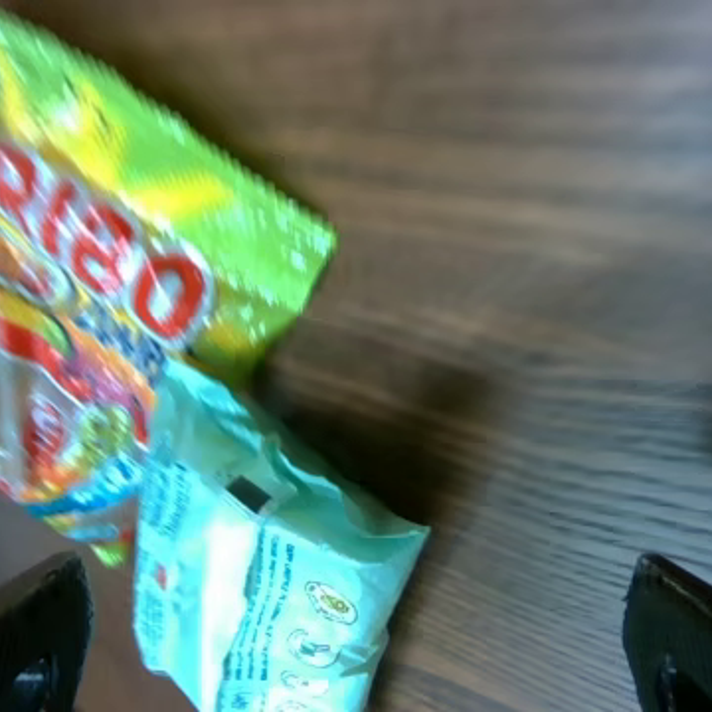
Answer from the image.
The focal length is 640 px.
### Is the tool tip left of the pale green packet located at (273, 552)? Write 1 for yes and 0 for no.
0

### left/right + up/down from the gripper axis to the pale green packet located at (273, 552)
Left by 1.6 centimetres, down by 2.1 centimetres

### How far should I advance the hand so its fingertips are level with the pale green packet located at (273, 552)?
Roughly 3.1 centimetres

